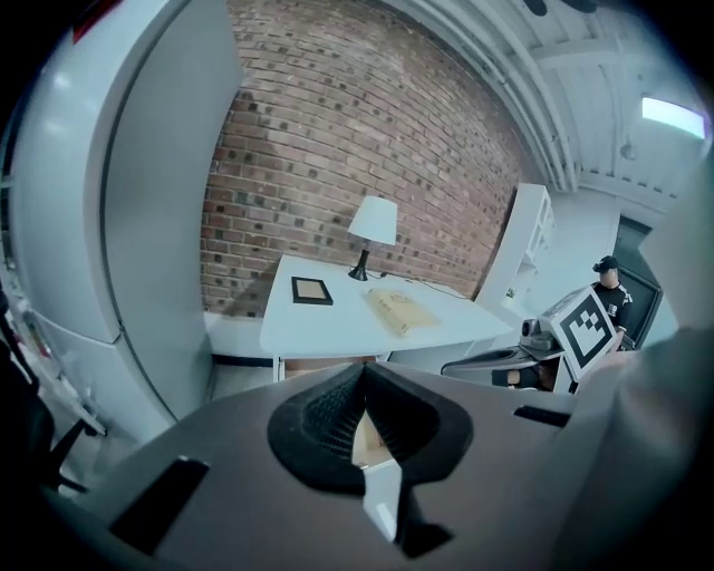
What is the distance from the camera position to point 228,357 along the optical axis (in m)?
0.822

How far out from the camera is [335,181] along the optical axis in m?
0.721

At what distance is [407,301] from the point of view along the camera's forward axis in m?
0.551

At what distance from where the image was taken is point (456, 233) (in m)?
1.138

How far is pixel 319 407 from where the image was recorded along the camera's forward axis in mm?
61

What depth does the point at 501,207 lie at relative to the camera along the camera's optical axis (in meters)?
1.231

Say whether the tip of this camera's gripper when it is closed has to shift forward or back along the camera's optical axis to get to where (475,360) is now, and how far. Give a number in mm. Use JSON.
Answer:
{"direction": "forward", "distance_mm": 60}

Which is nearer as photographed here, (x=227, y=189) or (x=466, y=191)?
(x=227, y=189)

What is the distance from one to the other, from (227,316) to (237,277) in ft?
0.811

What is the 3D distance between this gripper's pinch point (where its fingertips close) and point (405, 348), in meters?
0.331

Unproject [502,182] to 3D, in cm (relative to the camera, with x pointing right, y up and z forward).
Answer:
(128.9, 90.9, 111.0)

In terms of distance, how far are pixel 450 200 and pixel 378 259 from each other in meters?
0.653

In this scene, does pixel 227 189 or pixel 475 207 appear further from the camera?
pixel 475 207

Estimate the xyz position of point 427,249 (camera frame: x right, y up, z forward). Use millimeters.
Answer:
(467, 230, 1095)

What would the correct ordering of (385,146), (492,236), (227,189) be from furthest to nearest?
1. (492,236)
2. (385,146)
3. (227,189)

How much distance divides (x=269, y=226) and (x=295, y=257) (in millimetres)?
189

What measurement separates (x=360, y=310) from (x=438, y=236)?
35.44 inches

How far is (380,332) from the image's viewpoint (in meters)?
0.421

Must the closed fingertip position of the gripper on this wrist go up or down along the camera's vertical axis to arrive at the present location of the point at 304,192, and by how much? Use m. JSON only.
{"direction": "up", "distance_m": 0.467}

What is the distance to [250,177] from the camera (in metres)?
0.580

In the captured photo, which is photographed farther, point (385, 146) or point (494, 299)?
point (494, 299)

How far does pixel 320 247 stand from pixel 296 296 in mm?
451

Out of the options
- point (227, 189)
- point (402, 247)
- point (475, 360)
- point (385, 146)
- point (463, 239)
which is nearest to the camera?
point (475, 360)

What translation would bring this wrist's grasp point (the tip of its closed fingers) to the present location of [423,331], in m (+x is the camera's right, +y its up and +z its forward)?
(0.168, -0.083, 0.329)

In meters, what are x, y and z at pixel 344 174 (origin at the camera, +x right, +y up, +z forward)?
(-0.074, 0.517, 0.720)

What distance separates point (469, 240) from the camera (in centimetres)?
121.9

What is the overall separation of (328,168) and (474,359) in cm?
85.5
